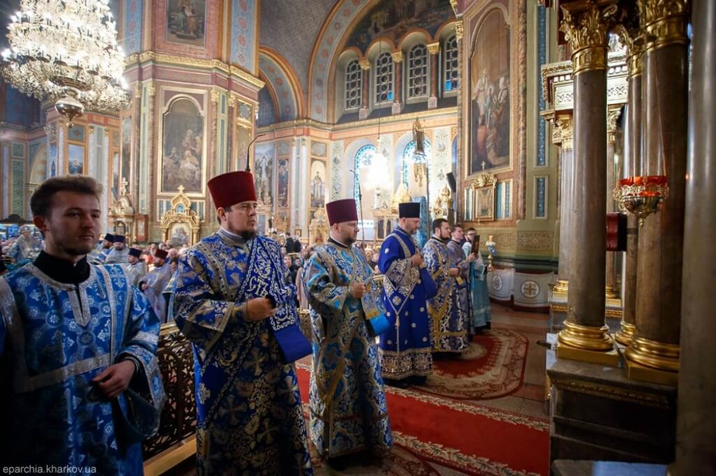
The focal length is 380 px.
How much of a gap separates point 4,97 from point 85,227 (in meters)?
27.9

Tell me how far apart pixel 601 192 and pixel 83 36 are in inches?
427

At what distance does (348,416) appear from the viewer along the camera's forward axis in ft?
9.53

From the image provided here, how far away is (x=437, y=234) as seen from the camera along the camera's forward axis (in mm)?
5645

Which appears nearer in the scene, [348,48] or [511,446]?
[511,446]

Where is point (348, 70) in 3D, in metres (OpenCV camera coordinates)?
(-0.53, -9.79, 22.08)

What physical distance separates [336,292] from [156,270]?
4.43 metres

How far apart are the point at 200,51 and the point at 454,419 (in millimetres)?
14151

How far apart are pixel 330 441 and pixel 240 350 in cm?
125

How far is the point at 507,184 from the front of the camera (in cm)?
1046

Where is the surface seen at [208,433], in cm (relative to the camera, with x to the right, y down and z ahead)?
(-81, 107, 206)

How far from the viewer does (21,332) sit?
1368mm

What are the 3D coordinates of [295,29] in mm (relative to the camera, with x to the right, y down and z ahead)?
(-3370, -11247, 20438)

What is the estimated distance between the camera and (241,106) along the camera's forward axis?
47.9ft

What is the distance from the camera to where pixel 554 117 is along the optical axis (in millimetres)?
6289

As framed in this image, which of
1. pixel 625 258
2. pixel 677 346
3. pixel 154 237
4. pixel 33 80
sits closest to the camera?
pixel 677 346

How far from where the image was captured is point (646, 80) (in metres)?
2.24

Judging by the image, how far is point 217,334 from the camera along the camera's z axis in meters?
2.00

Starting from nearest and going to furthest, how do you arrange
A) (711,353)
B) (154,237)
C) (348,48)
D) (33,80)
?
1. (711,353)
2. (33,80)
3. (154,237)
4. (348,48)

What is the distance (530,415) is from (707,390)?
2748 mm

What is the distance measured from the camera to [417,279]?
4473 mm

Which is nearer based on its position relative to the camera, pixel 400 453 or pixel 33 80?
pixel 400 453

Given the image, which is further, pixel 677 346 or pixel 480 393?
pixel 480 393
